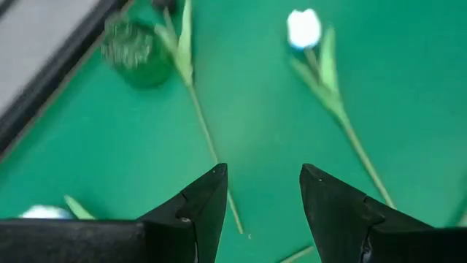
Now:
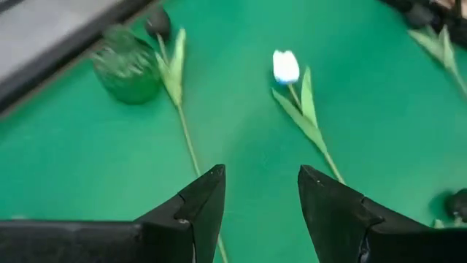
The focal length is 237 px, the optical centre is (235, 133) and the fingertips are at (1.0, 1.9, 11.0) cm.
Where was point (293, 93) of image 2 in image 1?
[310, 60]
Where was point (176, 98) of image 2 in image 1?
[186, 79]
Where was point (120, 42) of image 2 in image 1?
[117, 35]
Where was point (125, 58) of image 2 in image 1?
[130, 47]
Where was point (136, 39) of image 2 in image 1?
[137, 25]
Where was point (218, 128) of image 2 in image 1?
[232, 105]
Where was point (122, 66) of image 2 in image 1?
[127, 57]
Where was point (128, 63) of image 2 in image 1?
[134, 51]
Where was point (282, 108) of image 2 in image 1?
[299, 78]
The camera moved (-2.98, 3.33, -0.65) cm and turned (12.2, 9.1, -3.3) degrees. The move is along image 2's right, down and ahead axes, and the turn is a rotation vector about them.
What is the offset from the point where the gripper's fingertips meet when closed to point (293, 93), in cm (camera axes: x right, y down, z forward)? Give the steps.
Match in image 1: (310, 60)
Lens distortion: small
Corrected for the turn = (310, 60) rotated by (-12.2, -9.1, 3.3) degrees = (270, 117)
Disparity in y = 117 - 93 = 24 px
Pixels from centre = 117 - 133 = -16 px
Depth = (focal length * move down - pixels from centre * move ahead) / disparity = (237 * 3.33 - (-16) * (-0.65)) / 24 = (789.21 - 10.4) / 24 = 778.81 / 24 = 32.5 cm
Right of the camera = (x - centre x) * depth / focal length = (293 - 235) * 32.5 / 237 = 8.0 cm
Down from the camera = (y - centre y) * depth / focal length = (93 - 133) * 32.5 / 237 = -5.5 cm
Offset = (right, down, depth) - fingertips = (8.0, -5.5, 32.5) - (1.0, 1.9, 11.0) = (7.0, -7.4, 21.5) cm
Is that point where the fingertips would close? no
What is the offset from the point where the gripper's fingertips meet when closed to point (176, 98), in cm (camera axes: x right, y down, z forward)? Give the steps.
Match in image 1: (186, 79)
Lens distortion: small
Corrected for the turn = (186, 79) rotated by (-12.2, -9.1, 3.3) degrees = (149, 125)
Disparity in x = 149 - 176 = -27 px
Pixels from centre = 149 - 235 = -86 px
Depth = (focal length * move right - pixels from centre * move ahead) / disparity = (237 * (-2.98) - (-86) * (-0.65)) / (-27) = (-706.26 - 55.9) / (-27) = -762.16 / (-27) = 28.2 cm
Right of the camera = (x - centre x) * depth / focal length = (176 - 235) * 28.2 / 237 = -7.0 cm
Down from the camera = (y - centre y) * depth / focal length = (98 - 133) * 28.2 / 237 = -4.2 cm
Offset = (right, down, depth) - fingertips = (-7.0, -4.2, 28.2) - (1.0, 1.9, 11.0) = (-8.0, -6.1, 17.2) cm
Is that point where the fingertips would close? no
